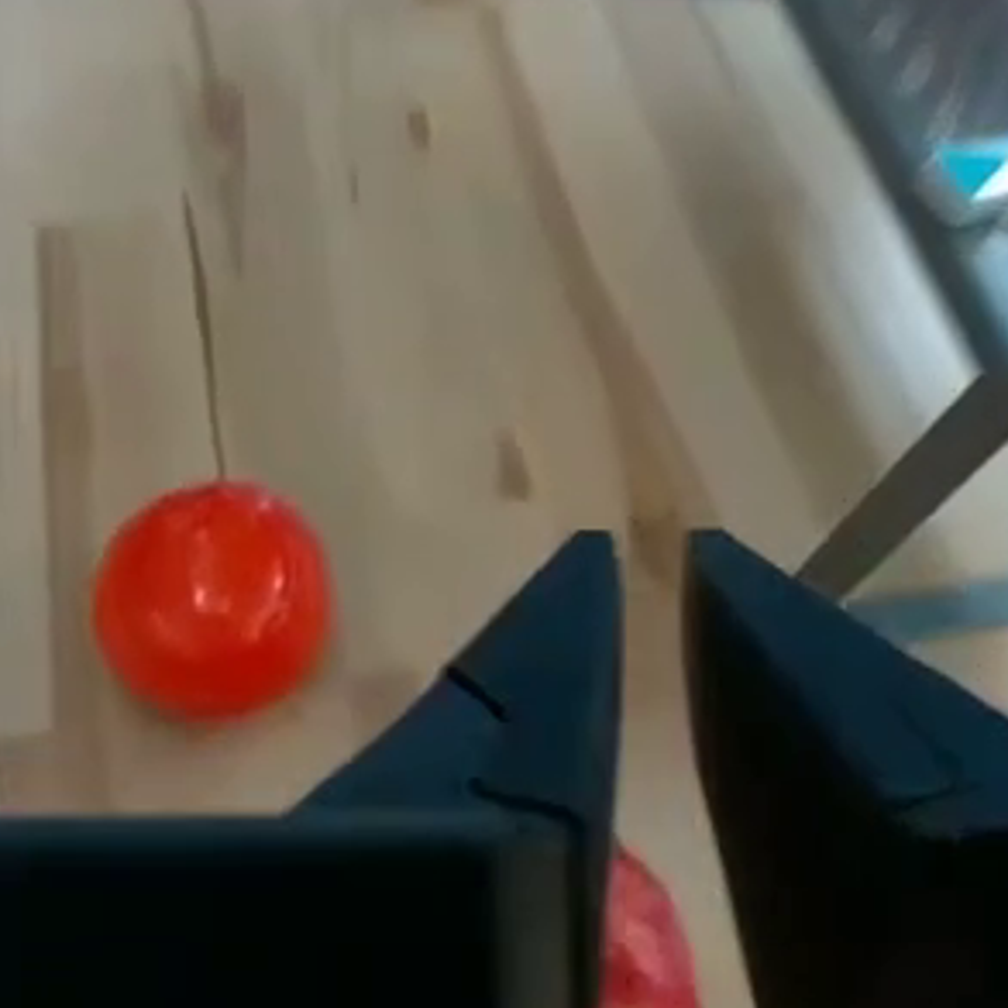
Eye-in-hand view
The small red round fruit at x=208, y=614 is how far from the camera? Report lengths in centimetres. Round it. I'd estimate 24 cm.
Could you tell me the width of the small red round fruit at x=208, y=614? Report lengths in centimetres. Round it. 5 cm wide.
